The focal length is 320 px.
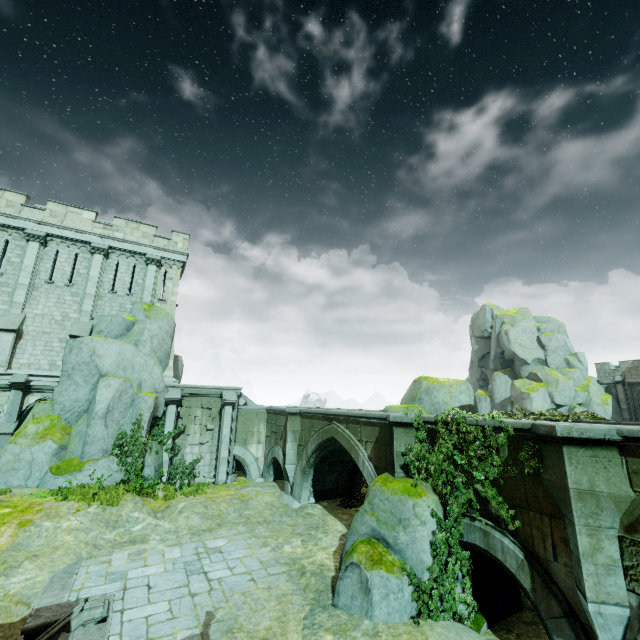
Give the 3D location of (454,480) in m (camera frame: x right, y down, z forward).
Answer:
(3.66, 4.37, 8.71)

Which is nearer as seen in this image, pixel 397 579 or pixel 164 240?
pixel 397 579

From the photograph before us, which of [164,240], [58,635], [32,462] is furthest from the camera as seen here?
[164,240]

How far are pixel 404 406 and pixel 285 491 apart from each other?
9.53 m

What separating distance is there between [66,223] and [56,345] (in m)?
7.74

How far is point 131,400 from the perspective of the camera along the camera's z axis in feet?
58.0

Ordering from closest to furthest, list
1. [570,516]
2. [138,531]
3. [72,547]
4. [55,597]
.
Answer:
[570,516] < [55,597] < [72,547] < [138,531]

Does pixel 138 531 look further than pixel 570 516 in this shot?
Yes

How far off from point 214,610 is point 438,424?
7.84 meters

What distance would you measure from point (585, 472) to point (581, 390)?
3715cm

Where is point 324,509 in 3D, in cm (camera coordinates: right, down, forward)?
(23, 972, 1641)

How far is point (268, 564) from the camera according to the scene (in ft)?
35.6

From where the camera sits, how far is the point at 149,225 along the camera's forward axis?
22.4 metres

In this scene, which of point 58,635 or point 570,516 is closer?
point 570,516

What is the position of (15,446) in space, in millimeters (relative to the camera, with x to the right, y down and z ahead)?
(-14653, 6087, 15398)

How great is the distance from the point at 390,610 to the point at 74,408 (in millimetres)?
17857

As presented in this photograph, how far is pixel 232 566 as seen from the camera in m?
10.7

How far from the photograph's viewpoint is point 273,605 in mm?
8672

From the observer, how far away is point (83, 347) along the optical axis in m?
17.8

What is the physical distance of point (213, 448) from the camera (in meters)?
21.0

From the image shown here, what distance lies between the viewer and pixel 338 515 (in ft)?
51.0

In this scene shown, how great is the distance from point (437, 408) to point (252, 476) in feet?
47.0

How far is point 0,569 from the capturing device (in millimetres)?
9797
